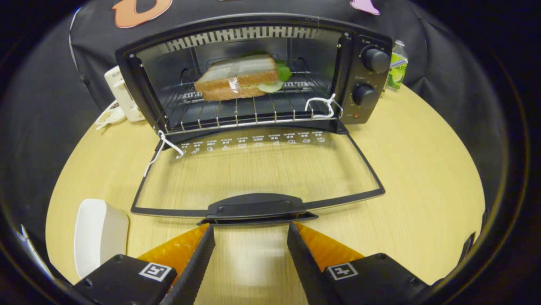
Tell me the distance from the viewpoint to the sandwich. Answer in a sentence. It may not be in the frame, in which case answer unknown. It's about 7.0 inches away.
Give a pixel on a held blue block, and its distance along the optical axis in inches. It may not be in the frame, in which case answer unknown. unknown
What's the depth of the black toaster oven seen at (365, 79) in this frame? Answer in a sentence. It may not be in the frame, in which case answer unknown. I'd estimate 7.0 inches.
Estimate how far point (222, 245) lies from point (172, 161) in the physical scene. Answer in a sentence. It's about 5.8 inches.
